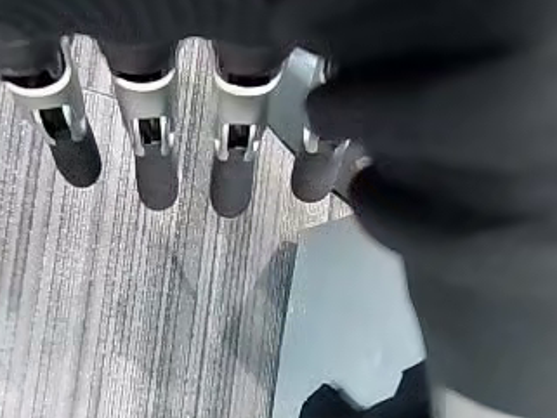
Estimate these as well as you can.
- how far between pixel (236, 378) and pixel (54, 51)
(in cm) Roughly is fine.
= 50
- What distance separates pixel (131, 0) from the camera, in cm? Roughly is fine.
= 8
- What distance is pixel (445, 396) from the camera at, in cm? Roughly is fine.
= 8
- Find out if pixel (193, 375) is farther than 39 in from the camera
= no
